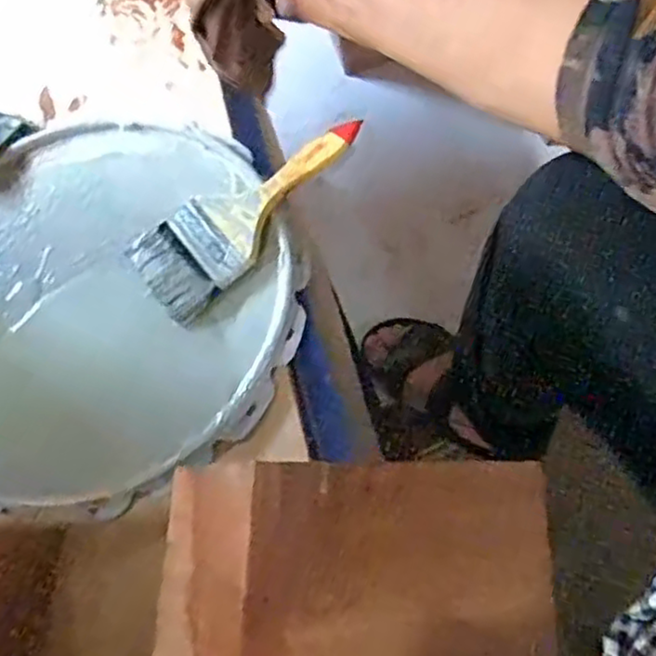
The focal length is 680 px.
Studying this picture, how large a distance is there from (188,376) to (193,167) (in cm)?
16.9

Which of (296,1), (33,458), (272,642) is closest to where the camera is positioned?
(272,642)

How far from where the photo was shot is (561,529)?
50.1cm

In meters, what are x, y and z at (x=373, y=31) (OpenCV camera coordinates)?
(0.028, -0.182, 0.389)

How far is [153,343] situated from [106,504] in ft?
0.350

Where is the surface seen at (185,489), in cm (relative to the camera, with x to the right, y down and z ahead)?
(-6.0, 6.7, 32.7)

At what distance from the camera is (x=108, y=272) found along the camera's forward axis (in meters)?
0.533

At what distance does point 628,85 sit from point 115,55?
47.0 cm

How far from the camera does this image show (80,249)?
1.802 ft

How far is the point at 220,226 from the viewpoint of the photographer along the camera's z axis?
51.9cm

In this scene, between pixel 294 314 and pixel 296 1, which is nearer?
pixel 296 1

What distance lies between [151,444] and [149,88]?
0.300 meters

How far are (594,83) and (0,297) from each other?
0.450 m

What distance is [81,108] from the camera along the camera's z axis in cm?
58.6

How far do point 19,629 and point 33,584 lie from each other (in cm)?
2.4

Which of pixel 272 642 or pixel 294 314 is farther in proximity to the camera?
pixel 294 314

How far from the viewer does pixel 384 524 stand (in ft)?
0.865

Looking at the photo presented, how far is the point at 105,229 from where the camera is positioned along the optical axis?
551mm

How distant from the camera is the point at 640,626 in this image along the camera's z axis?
414 millimetres

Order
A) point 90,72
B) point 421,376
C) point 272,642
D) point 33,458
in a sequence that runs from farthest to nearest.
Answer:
point 421,376, point 90,72, point 33,458, point 272,642

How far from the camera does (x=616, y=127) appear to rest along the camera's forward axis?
0.992 feet

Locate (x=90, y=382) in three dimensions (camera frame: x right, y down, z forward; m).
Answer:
(-0.163, 0.032, 0.517)

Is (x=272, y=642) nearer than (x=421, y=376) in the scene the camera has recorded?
Yes
